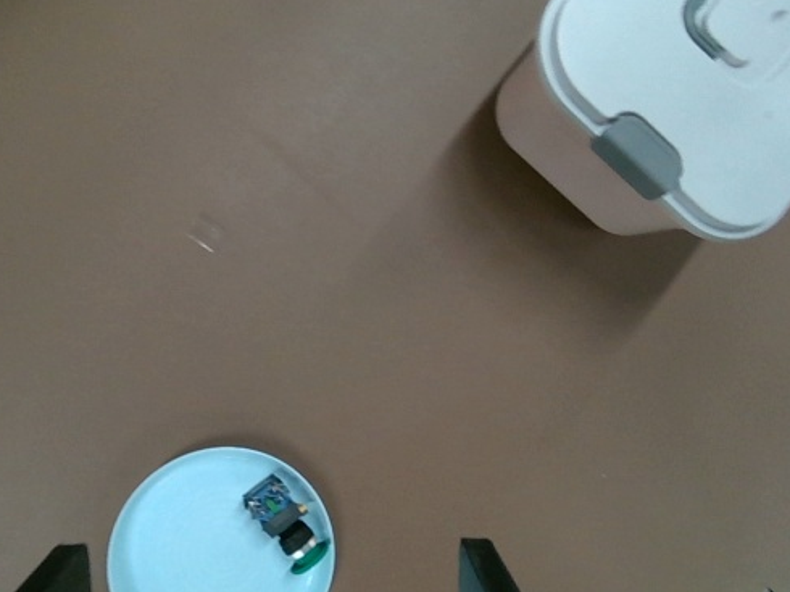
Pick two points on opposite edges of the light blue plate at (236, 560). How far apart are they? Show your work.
Physical size ≈ 18.4 cm
Edge pixels: (108, 560), (334, 560)
Size in pixels = 334 - 108 = 226 px
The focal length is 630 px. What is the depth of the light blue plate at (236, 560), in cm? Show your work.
Distance from the camera = focal length · physical size / size in pixels = 630 · 18.4 / 226 = 51.3 cm
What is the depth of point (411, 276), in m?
0.566
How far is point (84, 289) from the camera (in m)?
0.518
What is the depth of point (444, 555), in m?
0.558
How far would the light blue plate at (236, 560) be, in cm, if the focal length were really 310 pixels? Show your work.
Distance from the camera = focal length · physical size / size in pixels = 310 · 18.4 / 226 = 25.2 cm
